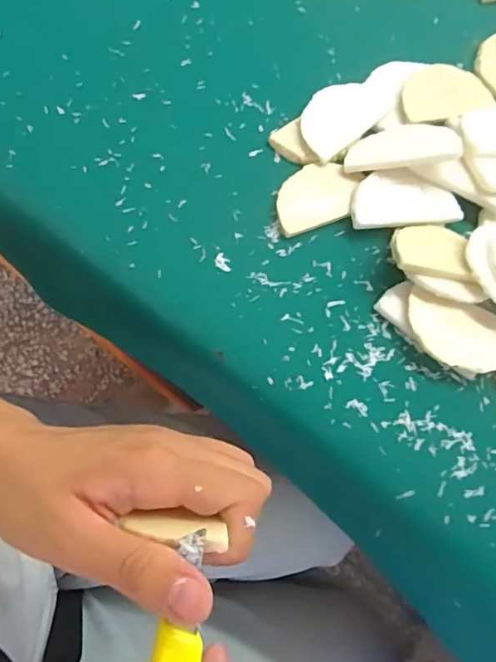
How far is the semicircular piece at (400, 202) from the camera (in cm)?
34.9
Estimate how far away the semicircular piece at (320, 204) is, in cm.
35.7
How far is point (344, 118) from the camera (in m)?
0.373
